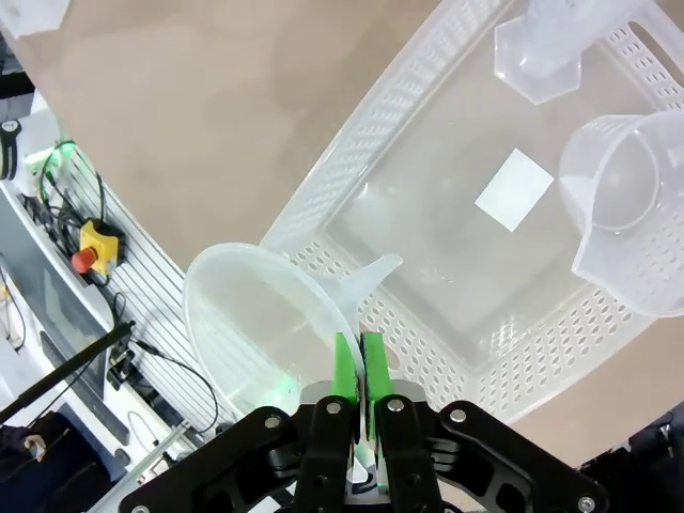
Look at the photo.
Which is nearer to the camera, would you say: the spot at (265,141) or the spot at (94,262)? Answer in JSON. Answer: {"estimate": "spot at (265,141)"}
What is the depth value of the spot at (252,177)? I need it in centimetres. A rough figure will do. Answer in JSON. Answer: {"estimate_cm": 34}
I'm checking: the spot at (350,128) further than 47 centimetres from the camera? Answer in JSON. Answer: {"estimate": false}
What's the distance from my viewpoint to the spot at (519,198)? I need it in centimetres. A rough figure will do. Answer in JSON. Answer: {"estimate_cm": 26}
